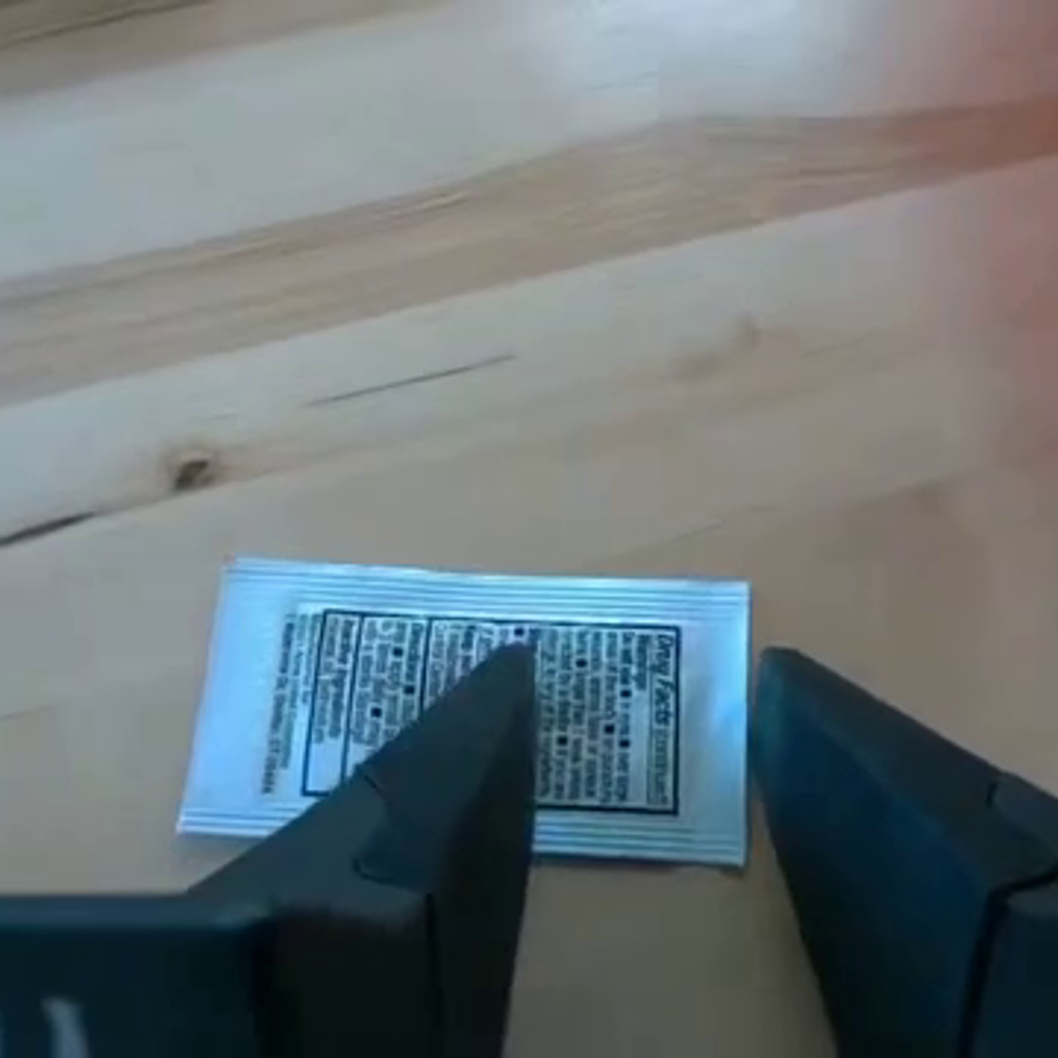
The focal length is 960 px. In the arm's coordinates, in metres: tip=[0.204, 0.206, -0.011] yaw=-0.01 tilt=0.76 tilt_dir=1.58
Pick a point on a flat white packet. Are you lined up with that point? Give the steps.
Flat white packet: at (606, 718)
Where the gripper would land, going straight down: (659, 705)
Gap right in the image ≈ -0.006 m
Gap up in the image ≈ -0.002 m
Image right, in the arm's axes = (cos(yaw), sin(yaw)) = (cos(-0.01), sin(-0.01)) = (1.000, -0.010)
Image up, in the arm's axes = (-sin(yaw), cos(yaw)) = (0.010, 1.000)
Move = gap right · image right + gap up · image up = -0.006 · (1.000, -0.010) + (-0.002) · (0.010, 1.000) = (-0.006, -0.002) m
Goal = tip + move = (0.204, 0.206) + (-0.006, -0.002) = (0.198, 0.204) m
Distance to move = √((-0.006)² + (-0.002)²) = 0.006 m
Lined up (within 0.02 m)? 0.006 < 0.02, so yes
